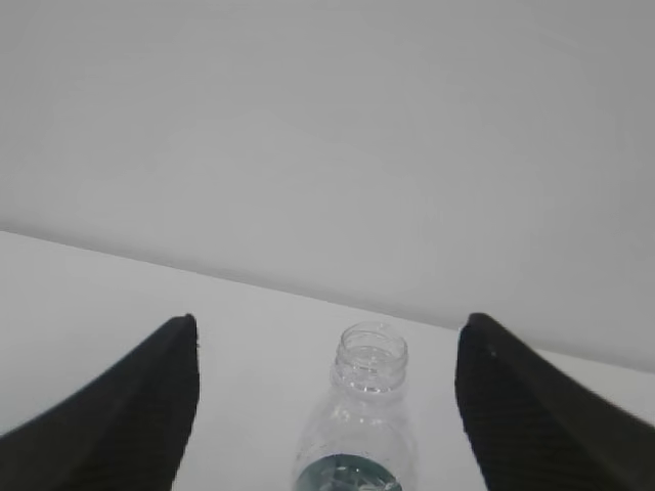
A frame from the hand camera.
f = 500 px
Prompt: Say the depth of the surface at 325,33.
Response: Maybe 17.6in.

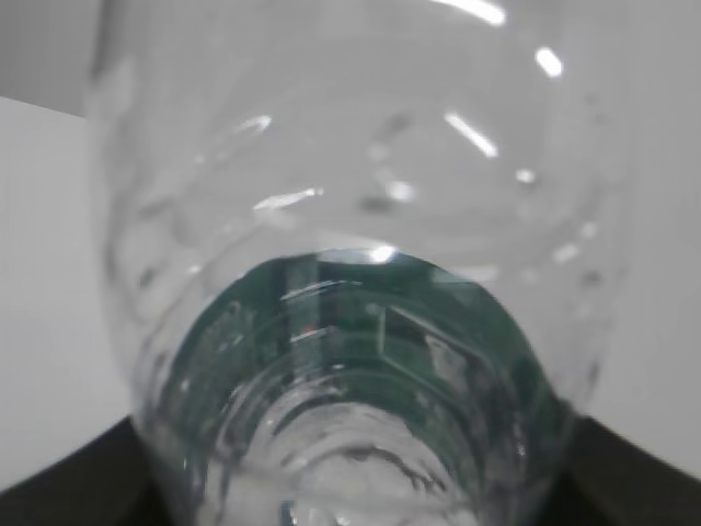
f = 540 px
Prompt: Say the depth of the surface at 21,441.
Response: Maybe 17.6in.

